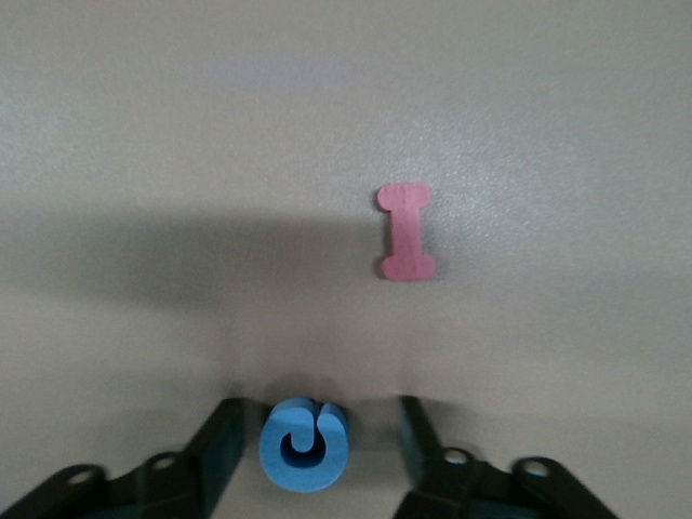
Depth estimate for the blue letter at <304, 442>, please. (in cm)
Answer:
Approximately 13.7 centimeters.
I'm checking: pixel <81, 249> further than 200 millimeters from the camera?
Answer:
no
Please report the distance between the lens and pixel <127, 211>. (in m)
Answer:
Roughly 0.140 meters from the viewpoint.
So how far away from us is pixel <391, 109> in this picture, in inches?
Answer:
I'd say 5.4 inches.
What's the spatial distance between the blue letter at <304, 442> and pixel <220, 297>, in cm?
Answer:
Close to 5.6 centimeters.
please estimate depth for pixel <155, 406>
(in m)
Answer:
Close to 0.146 meters.
